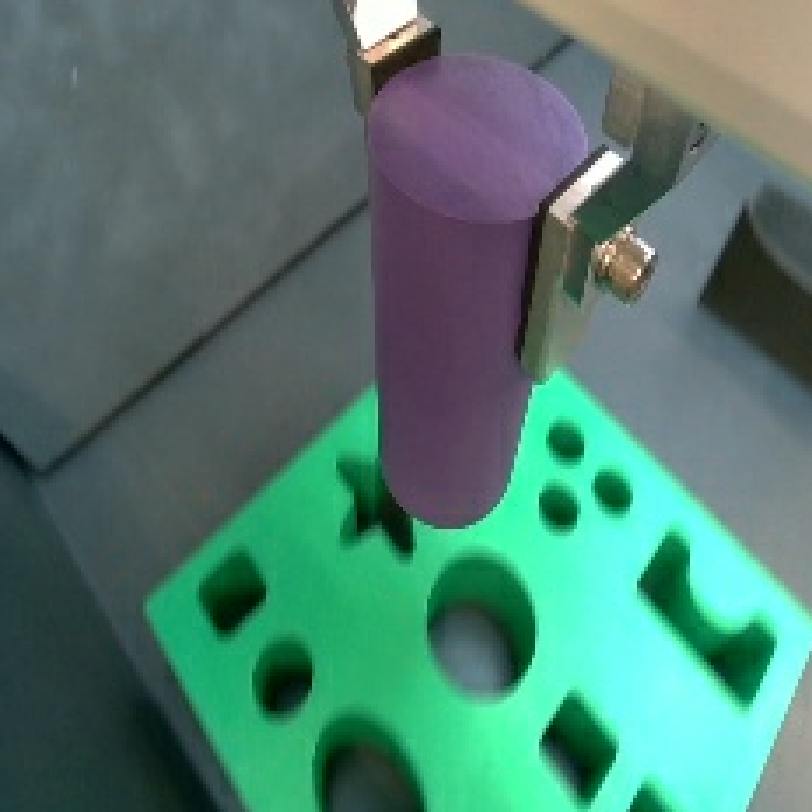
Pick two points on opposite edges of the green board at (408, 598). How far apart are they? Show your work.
Real size ≈ 31.3 cm
Endpoints: (152, 598), (792, 598)
Size in pixels = 792 − 152 = 640 px
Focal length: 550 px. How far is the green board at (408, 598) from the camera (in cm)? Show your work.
Depth = focal length × real size / size in pixels = 550 × 31.3 / 640 = 26.9 cm
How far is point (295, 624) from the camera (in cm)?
25.2
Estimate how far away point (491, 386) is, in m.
0.140
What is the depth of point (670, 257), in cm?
46.0
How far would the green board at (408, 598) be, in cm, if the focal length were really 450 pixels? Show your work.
Depth = focal length × real size / size in pixels = 450 × 31.3 / 640 = 22.0 cm
